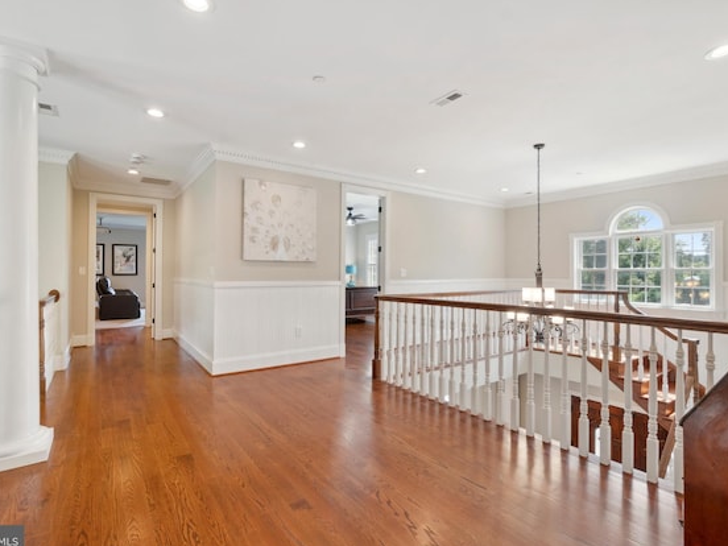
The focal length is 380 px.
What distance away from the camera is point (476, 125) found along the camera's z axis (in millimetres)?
3763

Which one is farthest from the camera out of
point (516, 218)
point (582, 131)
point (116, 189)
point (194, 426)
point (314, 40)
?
point (516, 218)

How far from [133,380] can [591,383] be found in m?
5.75

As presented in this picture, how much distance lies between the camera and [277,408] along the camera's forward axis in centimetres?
330

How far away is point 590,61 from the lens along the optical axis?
8.57 feet

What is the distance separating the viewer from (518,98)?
315 cm

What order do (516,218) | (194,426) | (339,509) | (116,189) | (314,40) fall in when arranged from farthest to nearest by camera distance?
(516,218) > (116,189) > (194,426) > (314,40) > (339,509)

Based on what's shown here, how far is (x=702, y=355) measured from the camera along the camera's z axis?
17.7 feet

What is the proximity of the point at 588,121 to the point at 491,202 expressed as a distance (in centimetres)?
382

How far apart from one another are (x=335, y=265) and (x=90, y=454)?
343cm

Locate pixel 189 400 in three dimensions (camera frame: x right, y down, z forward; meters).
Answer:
(-1.62, 1.18, 3.48)

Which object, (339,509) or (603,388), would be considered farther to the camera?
(603,388)

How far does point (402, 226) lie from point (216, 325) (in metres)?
3.22

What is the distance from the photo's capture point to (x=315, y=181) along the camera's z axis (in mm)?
5097

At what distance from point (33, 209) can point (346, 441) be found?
2571 mm

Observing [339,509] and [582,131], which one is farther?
[582,131]

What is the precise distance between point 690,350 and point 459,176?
3588 mm

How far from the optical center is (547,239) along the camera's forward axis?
7.18 metres

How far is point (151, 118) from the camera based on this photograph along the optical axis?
11.4ft

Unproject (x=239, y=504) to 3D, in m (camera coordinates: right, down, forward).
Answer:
(-0.64, 1.18, 1.92)

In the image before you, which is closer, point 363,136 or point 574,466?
point 574,466

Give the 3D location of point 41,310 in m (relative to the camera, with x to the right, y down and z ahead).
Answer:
(-2.81, 0.33, 3.24)

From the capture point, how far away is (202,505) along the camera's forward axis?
75.1 inches
